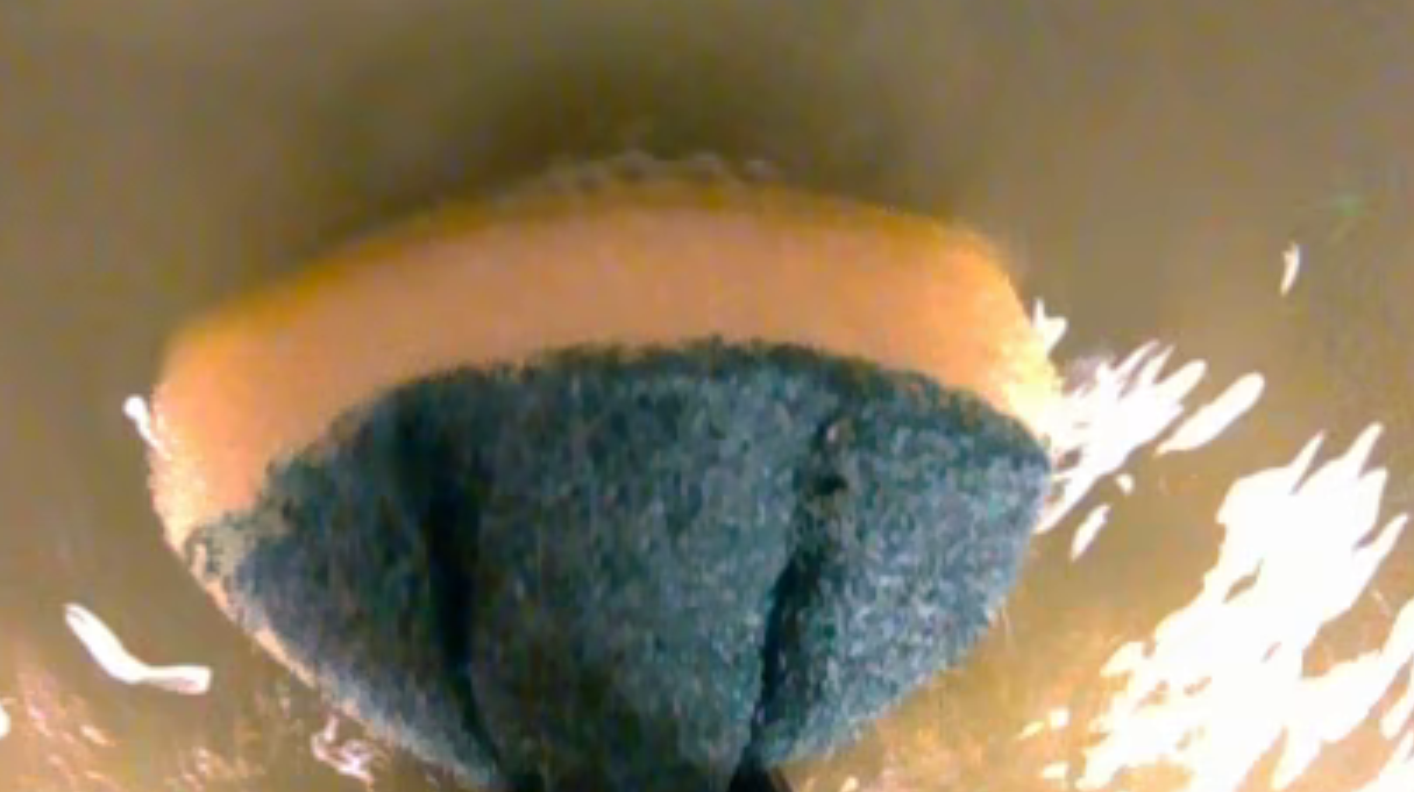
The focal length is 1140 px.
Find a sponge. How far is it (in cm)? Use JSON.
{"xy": [602, 458], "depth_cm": 7.1}
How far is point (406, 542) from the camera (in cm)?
7.4
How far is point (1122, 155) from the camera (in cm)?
8.1
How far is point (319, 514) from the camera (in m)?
0.07
